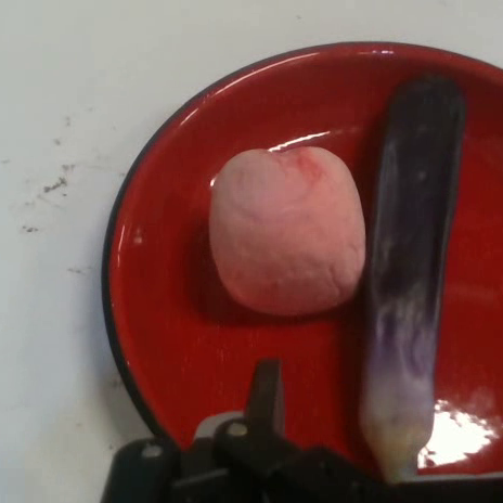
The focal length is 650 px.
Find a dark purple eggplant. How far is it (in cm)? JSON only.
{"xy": [422, 152], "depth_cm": 29.6}
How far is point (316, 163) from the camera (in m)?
0.259
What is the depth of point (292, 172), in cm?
25.3
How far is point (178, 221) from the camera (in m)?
0.308
